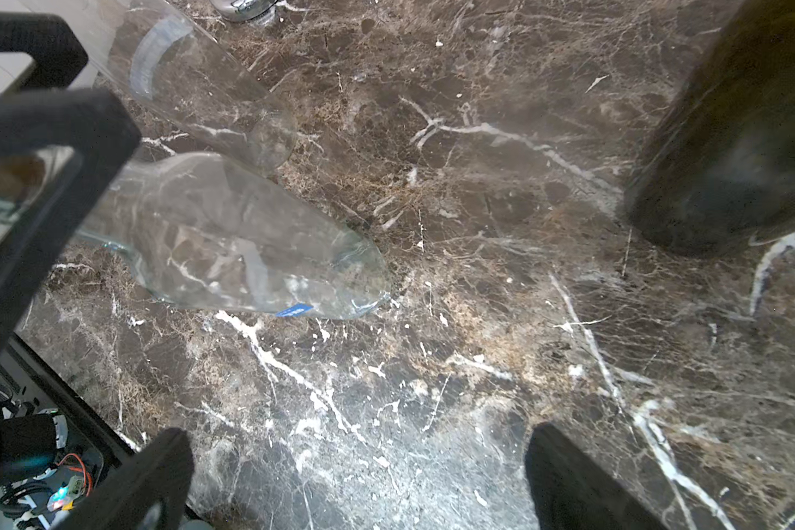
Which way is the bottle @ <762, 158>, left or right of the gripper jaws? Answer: Going by the photo, right.
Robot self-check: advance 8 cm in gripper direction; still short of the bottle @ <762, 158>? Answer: No.
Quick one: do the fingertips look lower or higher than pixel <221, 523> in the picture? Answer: In the picture, the fingertips appear higher than pixel <221, 523>.
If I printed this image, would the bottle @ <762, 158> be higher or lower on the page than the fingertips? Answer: In the image, the bottle @ <762, 158> appears higher than the fingertips.
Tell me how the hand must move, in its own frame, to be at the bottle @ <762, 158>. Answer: It's 13.9 cm right, 5.4 cm up and 6.4 cm forward.
